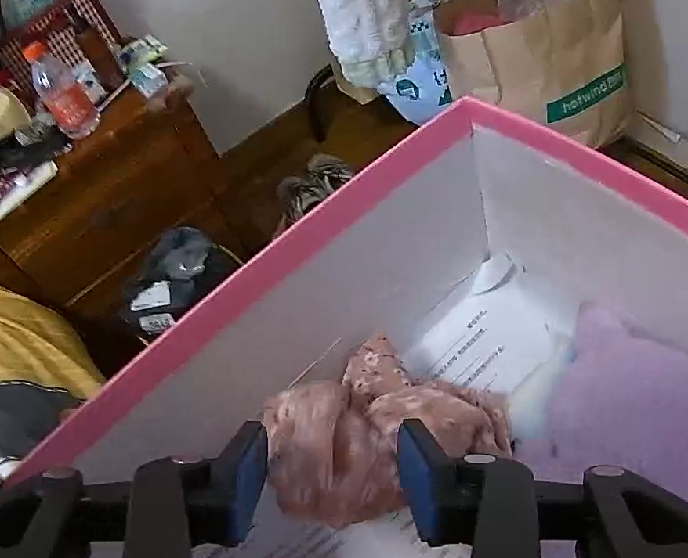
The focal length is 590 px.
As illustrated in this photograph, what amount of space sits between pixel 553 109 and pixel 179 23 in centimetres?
76.4

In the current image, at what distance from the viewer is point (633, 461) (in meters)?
0.160

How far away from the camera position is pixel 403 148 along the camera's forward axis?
0.193m

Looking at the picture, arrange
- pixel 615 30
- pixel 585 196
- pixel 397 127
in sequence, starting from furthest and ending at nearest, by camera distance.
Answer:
pixel 397 127 > pixel 615 30 > pixel 585 196

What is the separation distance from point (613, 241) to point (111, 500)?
16.9 centimetres

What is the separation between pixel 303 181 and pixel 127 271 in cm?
47.3

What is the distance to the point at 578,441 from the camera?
0.172 m

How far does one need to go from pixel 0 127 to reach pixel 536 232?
88.7 centimetres

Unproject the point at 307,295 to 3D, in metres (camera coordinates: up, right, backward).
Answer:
(-0.006, -0.012, -0.201)

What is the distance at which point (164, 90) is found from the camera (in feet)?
2.663

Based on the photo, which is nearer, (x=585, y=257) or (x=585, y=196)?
(x=585, y=196)

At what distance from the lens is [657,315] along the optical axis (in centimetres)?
18.4

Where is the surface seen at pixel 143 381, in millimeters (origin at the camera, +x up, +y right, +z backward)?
(-32, -63, -173)

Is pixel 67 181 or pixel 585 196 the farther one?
pixel 67 181

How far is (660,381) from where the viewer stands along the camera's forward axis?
17.0cm

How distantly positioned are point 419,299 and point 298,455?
0.096m

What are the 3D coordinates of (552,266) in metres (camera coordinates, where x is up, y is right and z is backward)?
(0.006, 0.084, -0.226)

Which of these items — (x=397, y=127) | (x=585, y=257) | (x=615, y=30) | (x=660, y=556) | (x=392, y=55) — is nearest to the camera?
(x=660, y=556)

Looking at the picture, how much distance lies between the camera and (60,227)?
827 millimetres

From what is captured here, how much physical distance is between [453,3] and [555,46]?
0.681 feet

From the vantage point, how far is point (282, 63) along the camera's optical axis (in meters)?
1.292

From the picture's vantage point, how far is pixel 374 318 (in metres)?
0.232

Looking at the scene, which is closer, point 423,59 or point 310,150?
point 423,59
